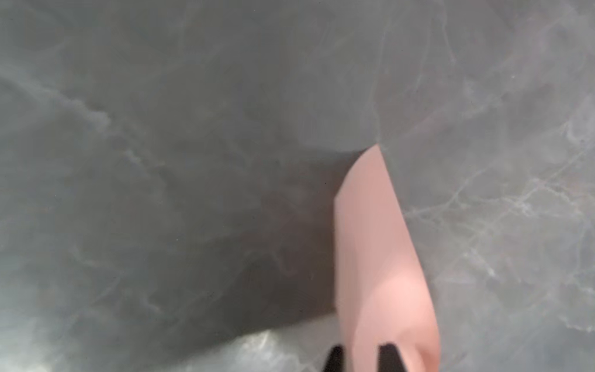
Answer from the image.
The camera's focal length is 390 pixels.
The spot at [55, 2] has a depth from the camera of 3 in.
Relative to the camera, the spot at [513, 192] is deeper than the spot at [104, 6] by 2 in.
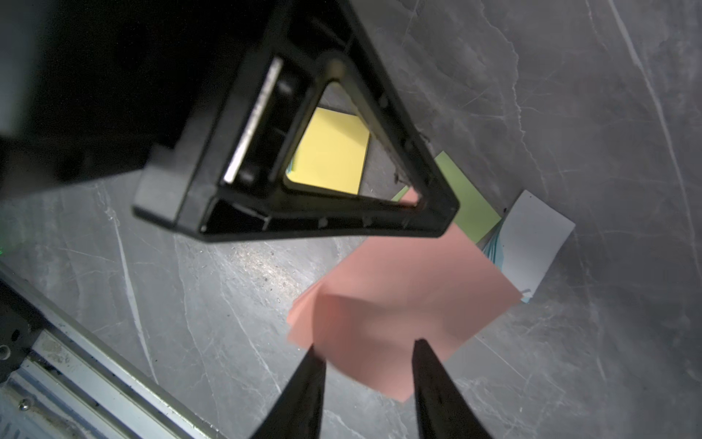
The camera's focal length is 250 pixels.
The spot at [415, 151] has a depth from the camera of 3 in.
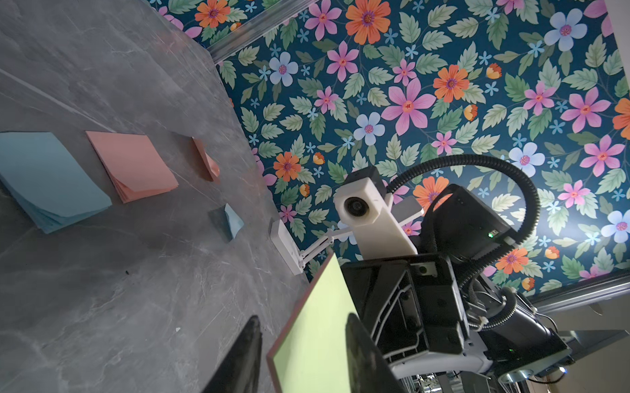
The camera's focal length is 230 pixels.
The spot at [352, 151] has a depth from the camera of 27 in.
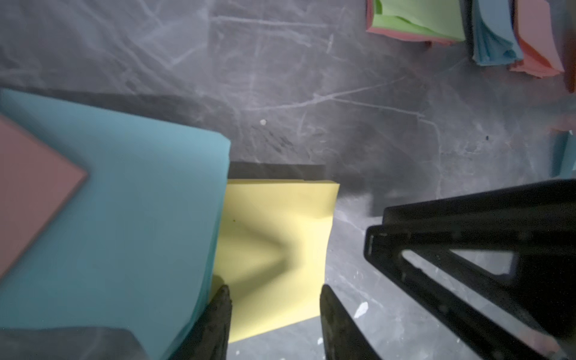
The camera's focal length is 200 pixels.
The spot at [325, 334] has a depth from the camera of 3 in.
